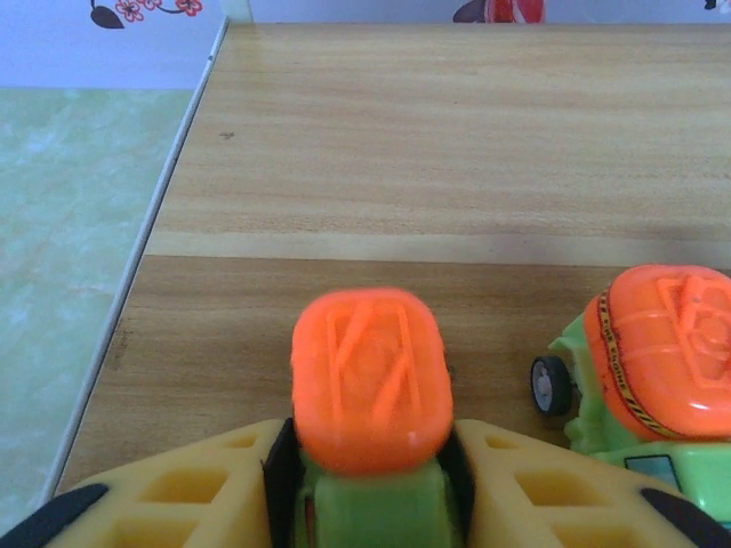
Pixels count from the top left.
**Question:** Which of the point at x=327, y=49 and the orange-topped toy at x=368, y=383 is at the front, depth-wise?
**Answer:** the orange-topped toy at x=368, y=383

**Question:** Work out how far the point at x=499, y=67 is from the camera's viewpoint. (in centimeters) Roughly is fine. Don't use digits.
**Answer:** seventeen centimetres

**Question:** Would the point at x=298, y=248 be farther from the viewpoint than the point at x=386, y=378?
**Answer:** yep

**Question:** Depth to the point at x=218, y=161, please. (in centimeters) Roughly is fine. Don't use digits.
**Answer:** fourteen centimetres

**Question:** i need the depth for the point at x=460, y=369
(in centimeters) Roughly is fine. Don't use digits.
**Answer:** eleven centimetres

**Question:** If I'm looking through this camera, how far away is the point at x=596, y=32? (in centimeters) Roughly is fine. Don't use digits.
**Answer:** eighteen centimetres

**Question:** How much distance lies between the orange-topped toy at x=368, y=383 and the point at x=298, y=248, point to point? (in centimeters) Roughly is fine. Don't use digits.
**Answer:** seven centimetres

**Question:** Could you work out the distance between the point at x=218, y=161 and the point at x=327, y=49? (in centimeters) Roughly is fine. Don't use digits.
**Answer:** seven centimetres

